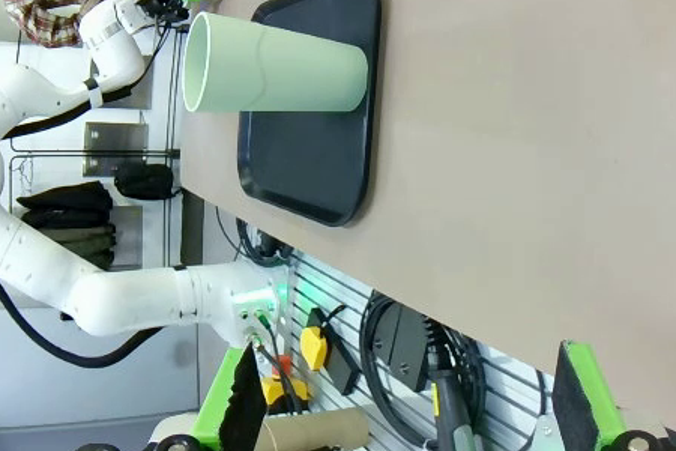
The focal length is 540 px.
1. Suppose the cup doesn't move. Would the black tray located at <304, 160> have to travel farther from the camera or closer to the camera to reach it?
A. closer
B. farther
A
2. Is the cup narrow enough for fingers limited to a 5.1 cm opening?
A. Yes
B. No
B
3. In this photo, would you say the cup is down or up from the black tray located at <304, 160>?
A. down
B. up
B
